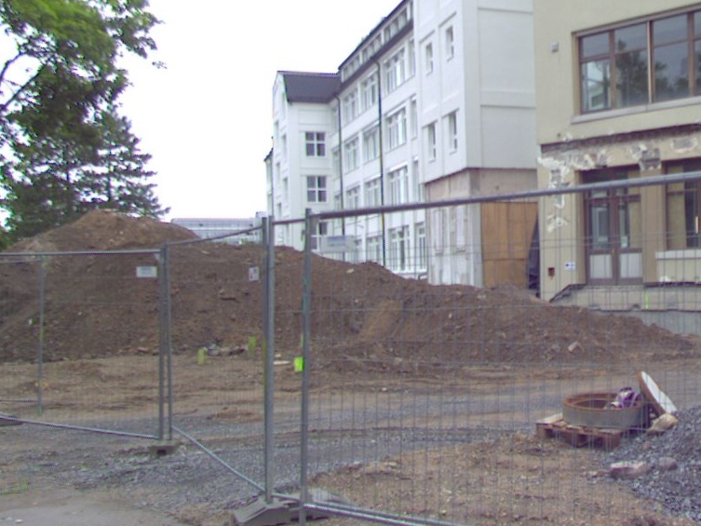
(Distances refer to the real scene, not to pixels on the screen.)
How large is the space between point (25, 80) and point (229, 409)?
12.4m

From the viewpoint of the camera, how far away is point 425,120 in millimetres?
45783

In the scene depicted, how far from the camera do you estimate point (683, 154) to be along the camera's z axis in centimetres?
2524

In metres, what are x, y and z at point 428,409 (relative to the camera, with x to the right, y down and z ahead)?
(1.02, 1.82, 11.86)

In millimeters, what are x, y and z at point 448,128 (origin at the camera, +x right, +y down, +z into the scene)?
(4582, -6071, 43112)

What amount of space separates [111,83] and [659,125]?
1462 cm

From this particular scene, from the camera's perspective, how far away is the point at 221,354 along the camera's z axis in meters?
19.5

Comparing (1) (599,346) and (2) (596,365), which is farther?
(1) (599,346)

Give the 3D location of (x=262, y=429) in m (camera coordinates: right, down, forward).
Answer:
(-0.98, 1.88, 11.04)

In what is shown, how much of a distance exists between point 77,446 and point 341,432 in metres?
2.82

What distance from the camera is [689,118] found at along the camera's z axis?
25.0 m

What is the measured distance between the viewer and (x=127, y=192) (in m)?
82.6

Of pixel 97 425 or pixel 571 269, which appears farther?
pixel 571 269

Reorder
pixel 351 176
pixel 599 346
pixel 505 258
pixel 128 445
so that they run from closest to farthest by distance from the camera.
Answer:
pixel 128 445 < pixel 599 346 < pixel 505 258 < pixel 351 176

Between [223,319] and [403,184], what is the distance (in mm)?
43606

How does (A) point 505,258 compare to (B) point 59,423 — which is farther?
(A) point 505,258

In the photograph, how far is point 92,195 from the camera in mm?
81925

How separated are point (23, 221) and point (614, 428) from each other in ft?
259

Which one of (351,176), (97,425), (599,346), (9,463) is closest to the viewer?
(9,463)

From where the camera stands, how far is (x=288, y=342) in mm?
20490

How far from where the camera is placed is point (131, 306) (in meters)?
21.4

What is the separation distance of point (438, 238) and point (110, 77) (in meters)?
26.1

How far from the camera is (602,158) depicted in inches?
1074
